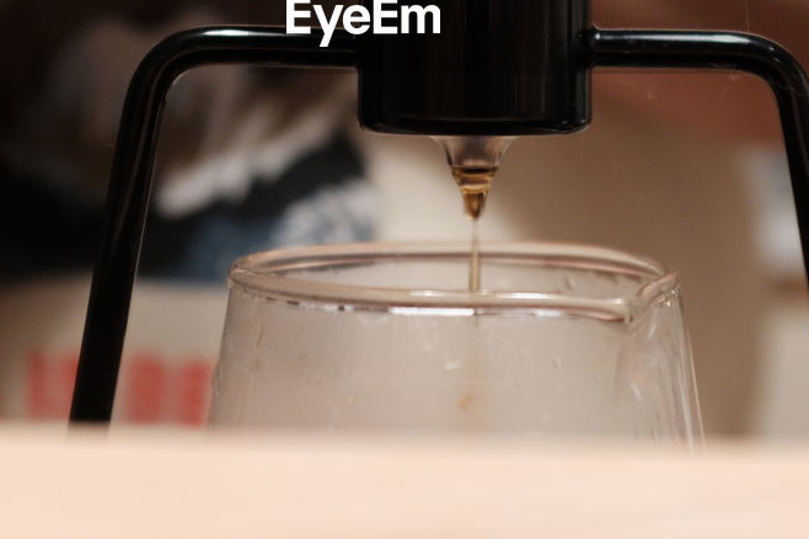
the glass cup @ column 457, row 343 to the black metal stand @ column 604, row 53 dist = 6.1 cm.
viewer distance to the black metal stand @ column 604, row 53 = 39.4 cm.
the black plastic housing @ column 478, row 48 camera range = 38.0 cm.
